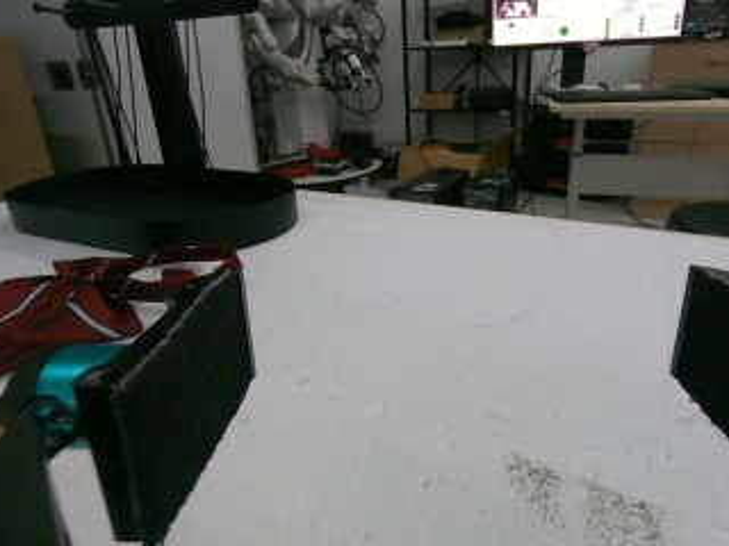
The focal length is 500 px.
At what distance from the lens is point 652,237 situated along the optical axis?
36.1 cm

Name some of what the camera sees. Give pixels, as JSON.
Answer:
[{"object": "bow tie", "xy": [30, 308]}]

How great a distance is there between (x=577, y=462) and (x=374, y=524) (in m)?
0.074

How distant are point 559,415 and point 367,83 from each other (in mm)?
3361

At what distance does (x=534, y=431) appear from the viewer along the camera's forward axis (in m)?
0.185

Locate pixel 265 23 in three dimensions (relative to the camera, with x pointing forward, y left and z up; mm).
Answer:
(2585, 502, 1281)

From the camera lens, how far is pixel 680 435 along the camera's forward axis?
0.174 meters

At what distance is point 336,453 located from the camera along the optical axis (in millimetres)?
184

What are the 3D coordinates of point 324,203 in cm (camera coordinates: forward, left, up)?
(50.1, 3.8, 6.9)

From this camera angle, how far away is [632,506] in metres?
0.149

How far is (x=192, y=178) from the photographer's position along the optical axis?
0.547 metres

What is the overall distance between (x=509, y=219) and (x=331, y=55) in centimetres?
285.9

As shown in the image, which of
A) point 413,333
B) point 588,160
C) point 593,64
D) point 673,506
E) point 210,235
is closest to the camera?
point 673,506

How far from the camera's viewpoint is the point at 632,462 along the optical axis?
0.166 metres

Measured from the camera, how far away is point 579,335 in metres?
0.244

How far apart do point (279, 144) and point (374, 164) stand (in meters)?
0.587

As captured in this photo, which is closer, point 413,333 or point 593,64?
point 413,333

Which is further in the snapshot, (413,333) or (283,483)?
(413,333)
